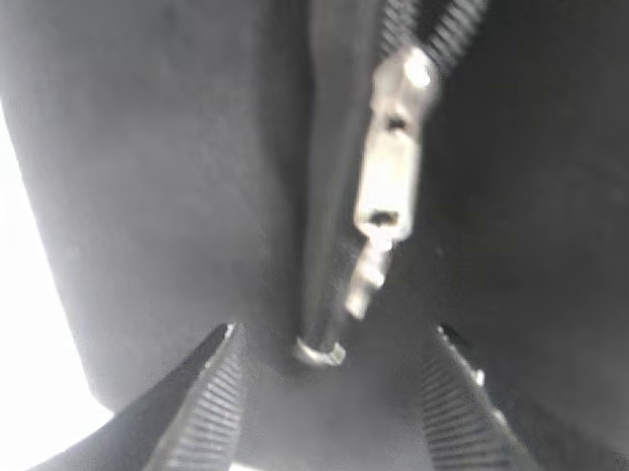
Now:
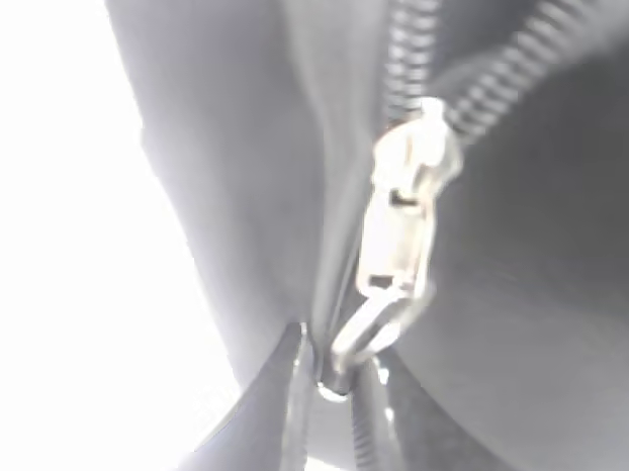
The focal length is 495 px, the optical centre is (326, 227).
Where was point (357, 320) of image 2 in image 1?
moved
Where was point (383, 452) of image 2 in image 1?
on the gripper
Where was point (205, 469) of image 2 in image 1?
on the gripper
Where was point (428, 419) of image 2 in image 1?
on the gripper
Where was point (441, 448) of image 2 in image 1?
on the gripper
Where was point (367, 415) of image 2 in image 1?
on the gripper
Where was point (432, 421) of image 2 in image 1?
on the gripper
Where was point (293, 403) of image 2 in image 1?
on the gripper
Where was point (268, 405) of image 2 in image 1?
on the gripper
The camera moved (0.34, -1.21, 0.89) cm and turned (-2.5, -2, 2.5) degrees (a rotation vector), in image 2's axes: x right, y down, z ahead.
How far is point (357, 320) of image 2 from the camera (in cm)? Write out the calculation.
In image 1: it moved, so can't triangulate
Depth ≈ 10.1 cm
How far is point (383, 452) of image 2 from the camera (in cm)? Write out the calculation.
In image 1: it moves with the camera, so can't triangulate
Depth ≈ 7.2 cm
